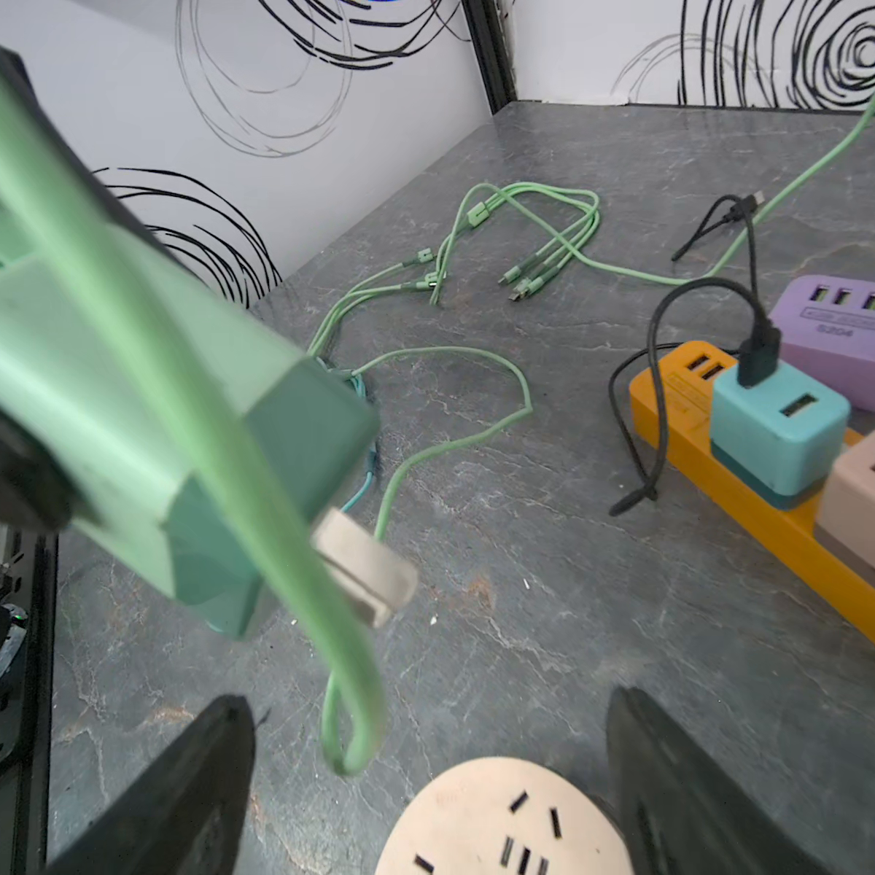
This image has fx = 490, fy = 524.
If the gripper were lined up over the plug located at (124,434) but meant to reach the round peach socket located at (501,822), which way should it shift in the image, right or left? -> right
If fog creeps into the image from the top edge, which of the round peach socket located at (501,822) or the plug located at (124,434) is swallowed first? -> the plug
